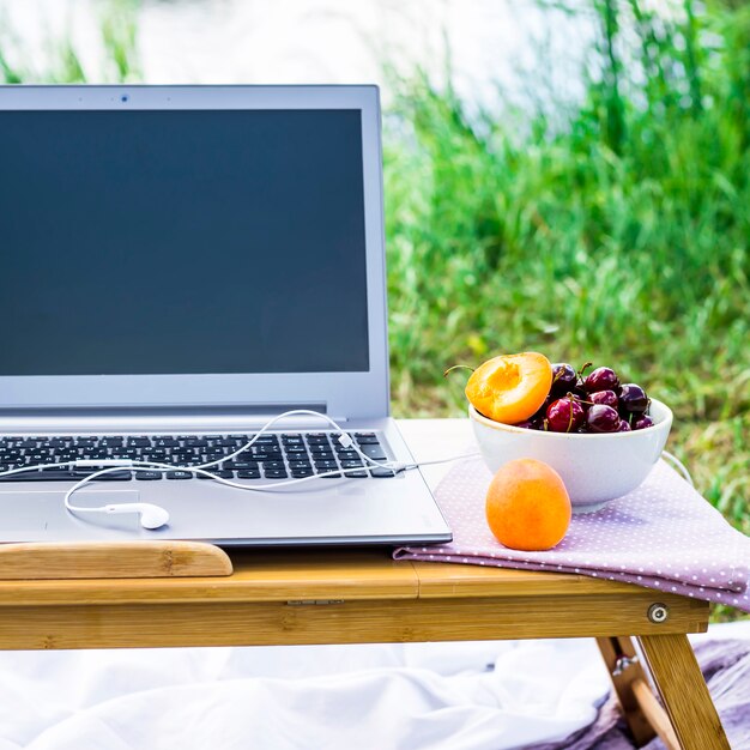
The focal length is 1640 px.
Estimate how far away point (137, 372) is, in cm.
120.1
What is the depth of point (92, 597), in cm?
94.0
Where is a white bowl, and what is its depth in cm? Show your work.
Pixel: (581, 454)
Endpoints: (481, 447), (658, 459)
Span in pixels = sqrt((658 - 481)^2 + (459 - 447)^2) = 177 px
True span ≈ 11.2 cm
Distance = focal length * true span / span in pixels = 1640 * 11.2 / 177 = 103.8 cm
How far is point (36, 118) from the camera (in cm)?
118.9
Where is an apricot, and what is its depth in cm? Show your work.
Pixel: (527, 506)
Endpoints: (515, 459), (539, 550)
Span in pixels = sqrt((539 - 515)^2 + (550 - 459)^2) = 94 px
True span ≈ 5.6 cm
Distance = focal length * true span / span in pixels = 1640 * 5.6 / 94 = 97.7 cm
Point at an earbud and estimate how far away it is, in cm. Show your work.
Pixel: (143, 509)
Endpoints: (86, 508), (168, 518)
Span in pixels = sqrt((168 - 86)^2 + (518 - 508)^2) = 83 px
True span ≈ 4.9 cm
Distance = focal length * true span / span in pixels = 1640 * 4.9 / 83 = 96.8 cm
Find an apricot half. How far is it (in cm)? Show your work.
Pixel: (510, 386)
Endpoints: (470, 401), (551, 370)
Span in pixels = sqrt((551 - 470)^2 + (401 - 370)^2) = 87 px
True span ≈ 5.6 cm
Distance = focal length * true span / span in pixels = 1640 * 5.6 / 87 = 105.6 cm
